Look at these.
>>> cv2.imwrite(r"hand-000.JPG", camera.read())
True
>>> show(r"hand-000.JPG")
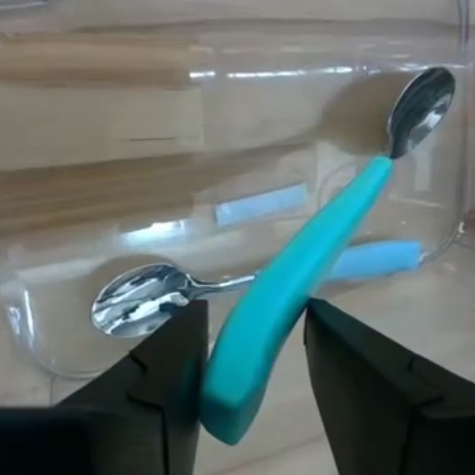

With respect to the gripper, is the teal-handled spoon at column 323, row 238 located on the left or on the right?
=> To center on the teal-handled spoon at column 323, row 238, the arm must translate right.
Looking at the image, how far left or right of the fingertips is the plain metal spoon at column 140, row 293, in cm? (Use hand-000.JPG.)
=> The lateral shift required before the jaws line up with the plain metal spoon at column 140, row 293 is 4.1cm left.
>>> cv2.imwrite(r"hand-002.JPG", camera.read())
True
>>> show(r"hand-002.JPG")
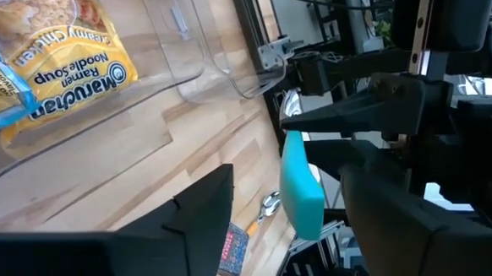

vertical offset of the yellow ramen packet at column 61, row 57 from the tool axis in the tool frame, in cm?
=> In the wrist view, the vertical jog that puts the tool tip in line with the yellow ramen packet at column 61, row 57 is 3.3cm up.
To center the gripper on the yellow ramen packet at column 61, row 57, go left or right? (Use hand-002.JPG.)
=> Compared with the jaws, the yellow ramen packet at column 61, row 57 is off to the left.
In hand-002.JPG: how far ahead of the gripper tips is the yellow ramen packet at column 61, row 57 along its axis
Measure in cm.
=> Along the tool axis, the yellow ramen packet at column 61, row 57 sits beyond the tool tip by 13.3cm.
